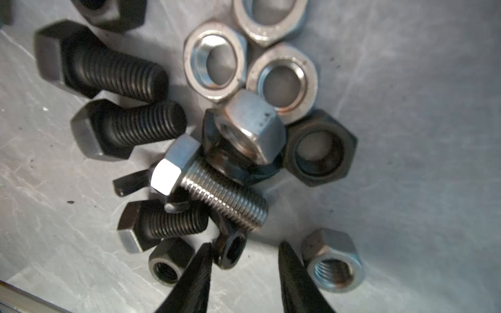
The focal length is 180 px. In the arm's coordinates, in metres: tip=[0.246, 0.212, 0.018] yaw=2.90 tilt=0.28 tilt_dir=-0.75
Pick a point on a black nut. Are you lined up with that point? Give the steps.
Black nut: pixel (220, 257)
Going straight down, the gripper lands at: (242, 252)
Offset right in the image ≈ -0.007 m
Offset up in the image ≈ 0.009 m (as if seen from straight overhead; perspective puts the point's pixel below the landing spot)
Image right, in the arm's axes = (cos(yaw), sin(yaw)) = (cos(2.90), sin(2.90)) = (-0.971, 0.239)
Image up, in the arm's axes = (-sin(yaw), cos(yaw)) = (-0.239, -0.971)
Move = offset right · image right + offset up · image up = -0.007 · (-0.971, 0.239) + 0.009 · (-0.239, -0.971) = (0.005, -0.010) m
New position = tip + move = (0.246, 0.212) + (0.005, -0.010) = (0.251, 0.202) m
Length of the move = √(0.005² + (-0.010)²) = 0.011 m
Lined up (within 0.02 m)? 0.011 < 0.02, so yes
